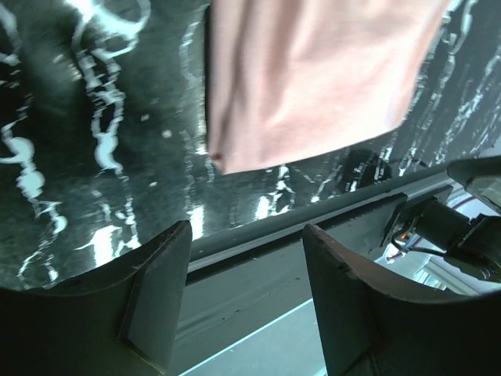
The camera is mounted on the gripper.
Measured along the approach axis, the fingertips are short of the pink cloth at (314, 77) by 0.081m.
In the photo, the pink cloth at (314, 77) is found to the right of the gripper.
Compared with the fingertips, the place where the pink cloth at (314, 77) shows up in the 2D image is higher.
